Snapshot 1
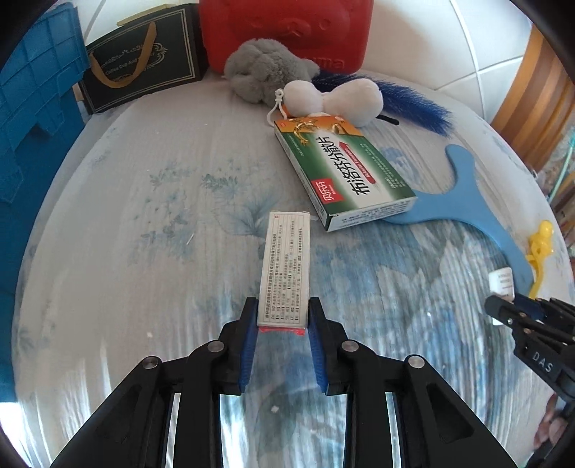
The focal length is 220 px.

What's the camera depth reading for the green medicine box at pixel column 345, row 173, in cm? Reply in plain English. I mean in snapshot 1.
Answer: The distance from the camera to the green medicine box at pixel column 345, row 173 comes out to 16.7 cm.
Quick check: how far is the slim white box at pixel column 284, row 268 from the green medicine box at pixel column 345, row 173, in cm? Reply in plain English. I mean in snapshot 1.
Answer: The vector from the slim white box at pixel column 284, row 268 to the green medicine box at pixel column 345, row 173 has a length of 9.7 cm.
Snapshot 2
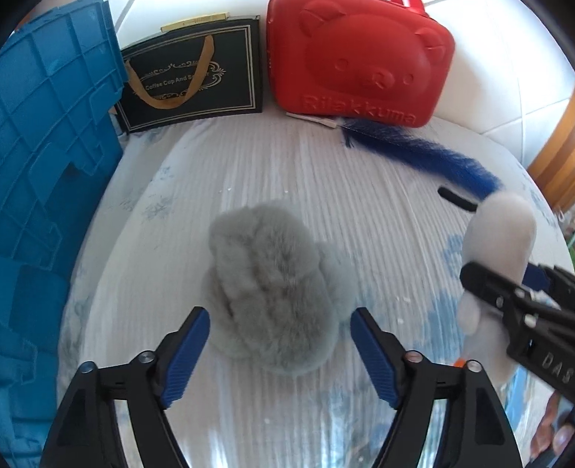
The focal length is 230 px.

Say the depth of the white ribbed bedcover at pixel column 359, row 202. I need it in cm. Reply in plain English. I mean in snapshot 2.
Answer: The white ribbed bedcover at pixel column 359, row 202 is at a depth of 27.2 cm.
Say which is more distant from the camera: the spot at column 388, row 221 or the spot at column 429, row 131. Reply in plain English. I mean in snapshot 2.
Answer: When the spot at column 388, row 221 and the spot at column 429, row 131 are compared by camera distance, the farther is the spot at column 429, row 131.
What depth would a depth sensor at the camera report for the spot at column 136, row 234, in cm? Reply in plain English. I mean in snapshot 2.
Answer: The distance between the lens and the spot at column 136, row 234 is 23.8 cm.
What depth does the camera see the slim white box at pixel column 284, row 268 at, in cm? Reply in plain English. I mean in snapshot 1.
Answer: Seen from the camera, the slim white box at pixel column 284, row 268 lies at a depth of 12.3 cm.
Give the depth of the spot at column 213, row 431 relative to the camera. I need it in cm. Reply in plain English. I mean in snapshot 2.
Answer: In camera coordinates, the spot at column 213, row 431 has a depth of 14.1 cm.
